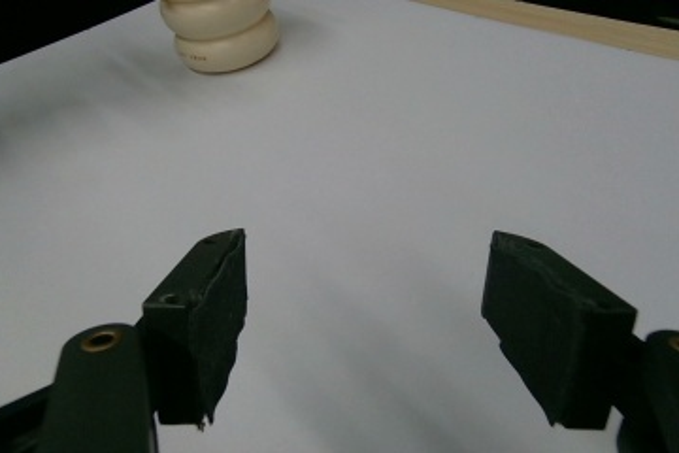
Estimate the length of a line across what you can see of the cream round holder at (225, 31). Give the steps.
True size ≈ 9.3 cm
Edge pixels: (176, 36), (278, 36)
Size in the image = 278 - 176 = 102 px
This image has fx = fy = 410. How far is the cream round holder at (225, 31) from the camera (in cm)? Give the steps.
Distance = focal length * true size / size in the image = 410 * 9.3 / 102 = 37.4 cm
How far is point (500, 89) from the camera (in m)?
0.306
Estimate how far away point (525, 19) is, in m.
0.421
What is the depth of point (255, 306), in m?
0.216
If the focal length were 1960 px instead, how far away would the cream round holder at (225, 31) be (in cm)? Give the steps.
Distance = focal length * true size / size in the image = 1960 * 9.3 / 102 = 178.7 cm
